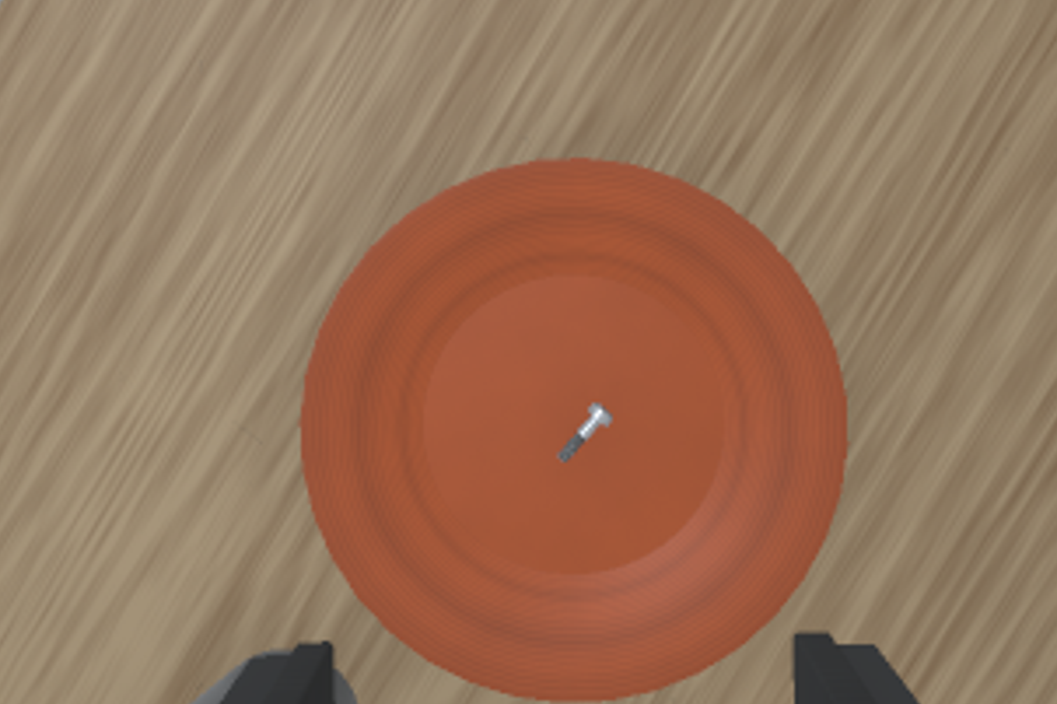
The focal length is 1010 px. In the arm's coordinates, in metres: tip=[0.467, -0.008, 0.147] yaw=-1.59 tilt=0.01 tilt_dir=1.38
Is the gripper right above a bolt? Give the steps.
Bolt: pixel (586, 429)
Where the gripper would land: (565, 409)
Error right in the picture ≈ 0.008 m
Error up in the picture ≈ -0.006 m
Picture right, in the arm's axes = (cos(yaw), sin(yaw)) = (cos(-1.59), sin(-1.59)) = (-0.019, -1.000)
Picture up, in the arm's axes = (-sin(yaw), cos(yaw)) = (1.000, -0.019)
Move = error right × picture right + error up × picture up = 0.008 × (-0.019, -1.000) + (-0.006) × (1.000, -0.019) = (-0.006, -0.008) m
New position = tip + move = (0.467, -0.008) + (-0.006, -0.008) = (0.461, -0.016) m
Distance to move = √((-0.006)² + (-0.008)²) = 0.010 m
Lined up (within 0.02 m)? 0.010 < 0.02, so yes
